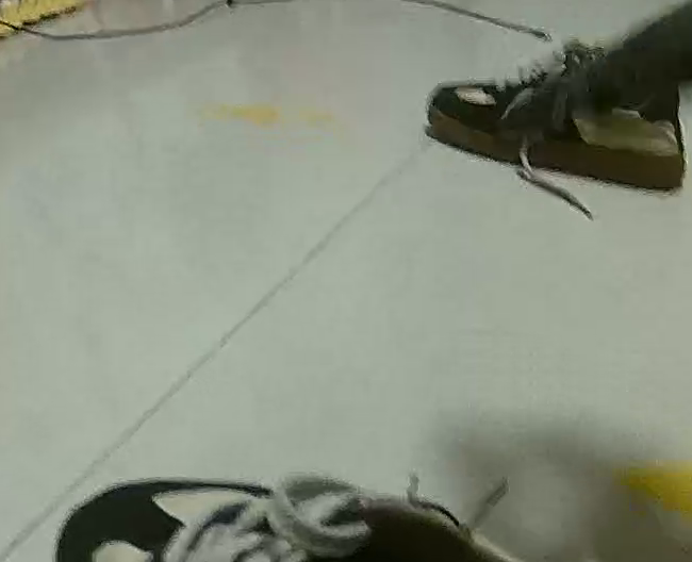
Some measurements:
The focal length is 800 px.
- Is it the surface at <6, 349> or the surface at <60, 499> that's closer to the camera? Reply in plain English.
- The nearer to the camera, of the surface at <6, 349> and the surface at <60, 499>, is the surface at <60, 499>.
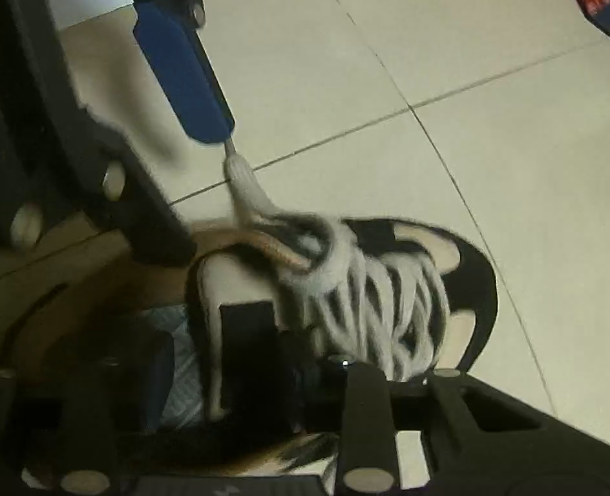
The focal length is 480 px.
- Is it the surface at <406, 54> or the surface at <61, 173> that's closer to the camera? Reply in plain English.
- The nearer to the camera, of the surface at <406, 54> and the surface at <61, 173>, is the surface at <61, 173>.
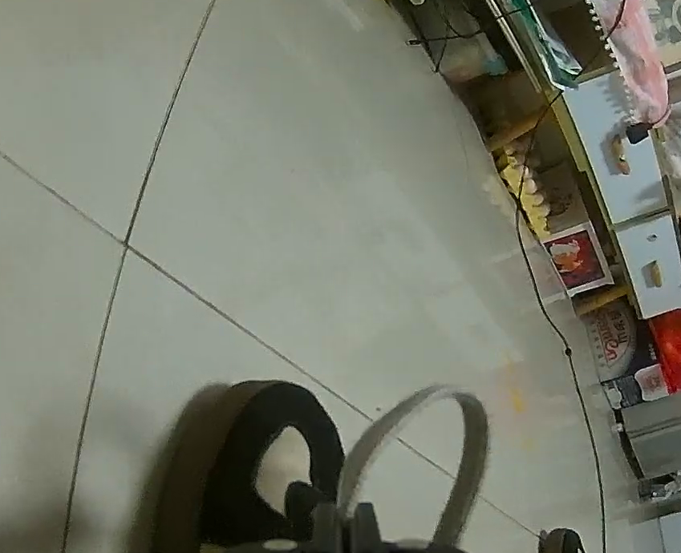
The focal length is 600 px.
- Is it the surface at <498, 34> or the surface at <44, 288> that's closer to the camera? Reply in plain English.
- The nearer to the camera, of the surface at <498, 34> and the surface at <44, 288>, is the surface at <44, 288>.
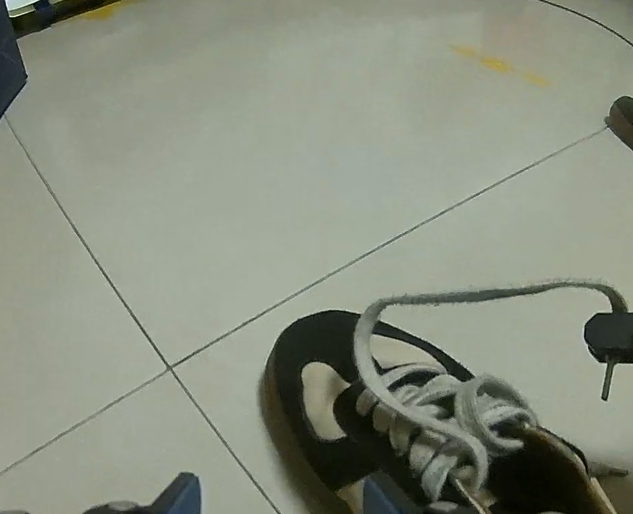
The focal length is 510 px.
- Is it the surface at <450, 455> or the surface at <397, 100> that's closer to the camera? Reply in plain English.
- The nearer to the camera, of the surface at <450, 455> and the surface at <397, 100>, is the surface at <450, 455>.
